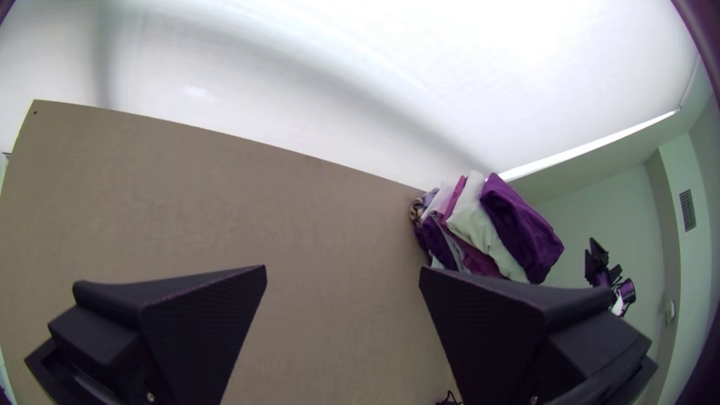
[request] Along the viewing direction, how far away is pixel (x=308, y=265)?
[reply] Along the camera's viewing axis, pixel (x=308, y=265) is 0.442 meters out.
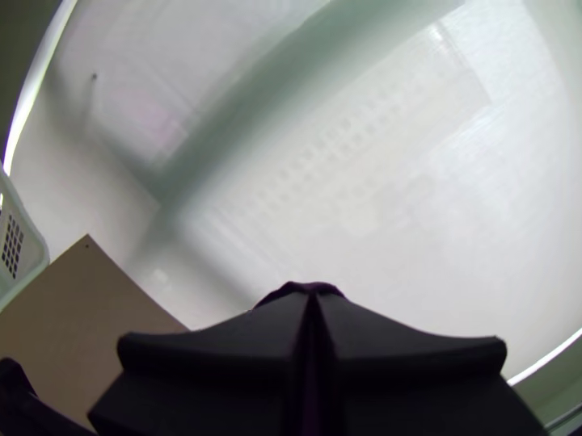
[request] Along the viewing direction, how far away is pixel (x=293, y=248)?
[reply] Along the camera's viewing axis, pixel (x=293, y=248) is 0.540 meters out.
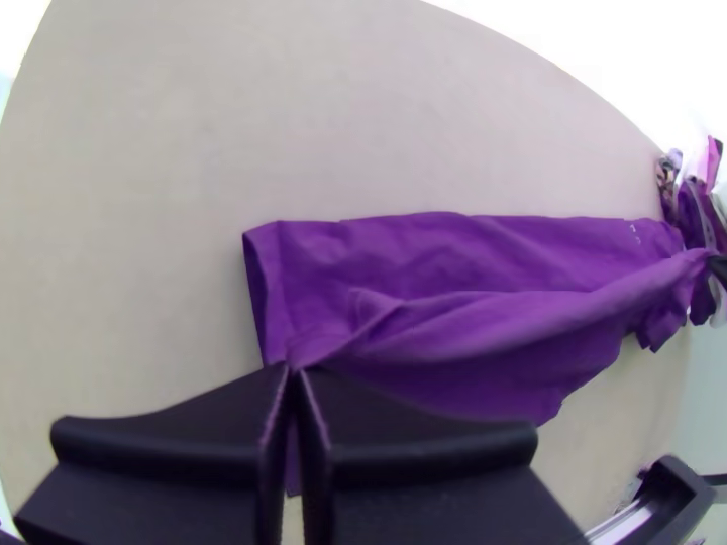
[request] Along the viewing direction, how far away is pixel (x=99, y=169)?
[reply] Along the camera's viewing axis, pixel (x=99, y=169) is 0.176 meters out.
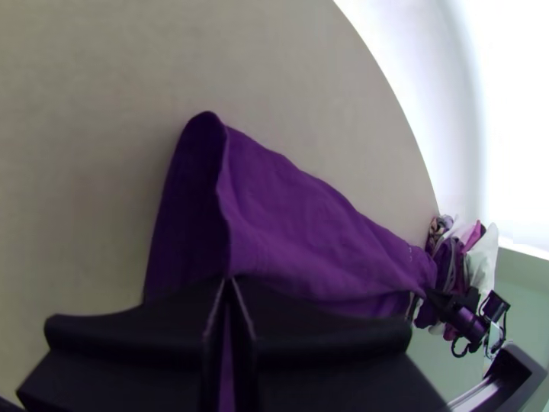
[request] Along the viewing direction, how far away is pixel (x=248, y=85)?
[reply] Along the camera's viewing axis, pixel (x=248, y=85) is 0.193 meters out.
